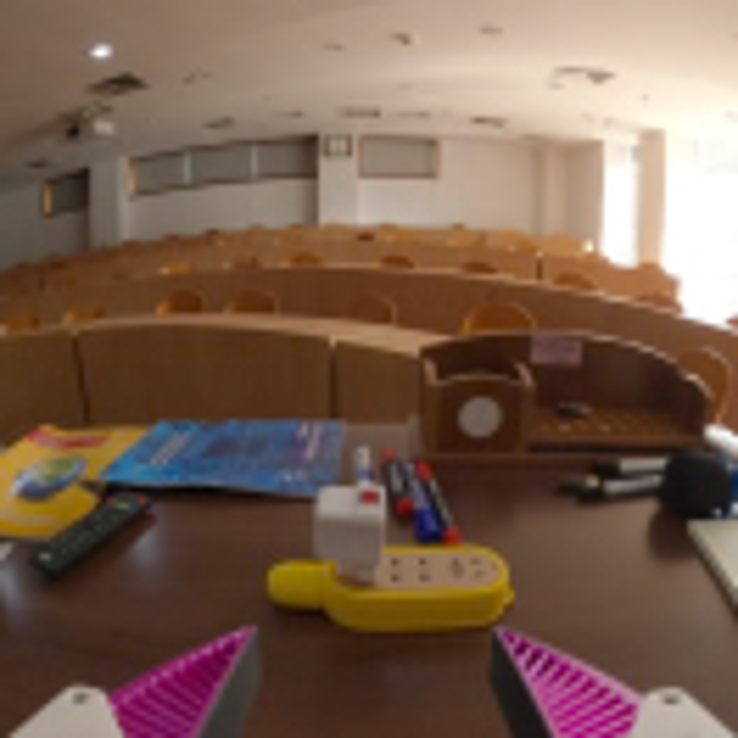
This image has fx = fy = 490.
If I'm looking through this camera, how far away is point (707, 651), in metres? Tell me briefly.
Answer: Roughly 0.26 m from the viewpoint.
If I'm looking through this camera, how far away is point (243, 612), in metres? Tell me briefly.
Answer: Roughly 0.33 m from the viewpoint.
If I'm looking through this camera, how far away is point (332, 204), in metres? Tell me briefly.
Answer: Roughly 6.91 m from the viewpoint.
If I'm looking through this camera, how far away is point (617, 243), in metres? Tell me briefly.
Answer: Roughly 5.87 m from the viewpoint.
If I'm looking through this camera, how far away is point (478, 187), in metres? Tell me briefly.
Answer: Roughly 6.89 m from the viewpoint.
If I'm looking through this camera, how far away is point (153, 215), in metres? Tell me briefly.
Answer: Roughly 6.84 m from the viewpoint.
